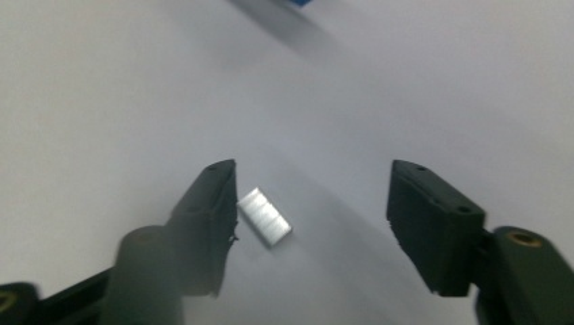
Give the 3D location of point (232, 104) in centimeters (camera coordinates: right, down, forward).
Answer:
(-2.9, -3.1, 15.9)

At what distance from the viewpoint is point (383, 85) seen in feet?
0.543

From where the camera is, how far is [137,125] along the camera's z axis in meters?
0.154

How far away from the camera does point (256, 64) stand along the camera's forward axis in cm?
17.0

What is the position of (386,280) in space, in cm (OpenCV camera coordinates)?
(4.3, 5.2, 12.7)

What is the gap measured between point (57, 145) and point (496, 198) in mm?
220

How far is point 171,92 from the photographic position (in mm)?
162

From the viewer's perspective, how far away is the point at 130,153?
0.148 metres

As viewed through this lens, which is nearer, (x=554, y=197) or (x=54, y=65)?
(x=554, y=197)

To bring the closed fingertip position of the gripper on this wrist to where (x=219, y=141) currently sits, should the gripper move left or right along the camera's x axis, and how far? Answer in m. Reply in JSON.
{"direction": "left", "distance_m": 0.043}

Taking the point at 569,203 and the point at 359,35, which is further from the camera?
the point at 359,35

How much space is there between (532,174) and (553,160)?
15 mm

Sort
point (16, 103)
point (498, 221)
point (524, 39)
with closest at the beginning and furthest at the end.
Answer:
point (498, 221) → point (16, 103) → point (524, 39)

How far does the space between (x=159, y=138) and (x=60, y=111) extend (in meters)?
0.058

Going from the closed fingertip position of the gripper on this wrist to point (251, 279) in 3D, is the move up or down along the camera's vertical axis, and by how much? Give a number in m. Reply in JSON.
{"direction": "down", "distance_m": 0.044}

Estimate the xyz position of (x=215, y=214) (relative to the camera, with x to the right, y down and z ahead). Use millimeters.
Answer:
(-17, 13, 70)

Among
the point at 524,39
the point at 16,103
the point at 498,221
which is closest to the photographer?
the point at 498,221

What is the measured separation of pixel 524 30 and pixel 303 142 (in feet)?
0.528

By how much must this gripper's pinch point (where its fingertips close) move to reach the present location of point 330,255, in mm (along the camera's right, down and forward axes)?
(11, 35, 18)

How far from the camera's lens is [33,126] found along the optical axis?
0.152m

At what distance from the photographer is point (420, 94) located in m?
0.164

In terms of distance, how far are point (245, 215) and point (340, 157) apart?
0.055 m

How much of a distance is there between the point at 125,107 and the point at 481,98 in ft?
0.644

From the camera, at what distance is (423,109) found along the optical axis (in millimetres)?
160

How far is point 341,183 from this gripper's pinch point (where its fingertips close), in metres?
0.036

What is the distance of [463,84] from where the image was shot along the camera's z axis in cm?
16.7

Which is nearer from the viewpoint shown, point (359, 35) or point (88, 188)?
point (88, 188)
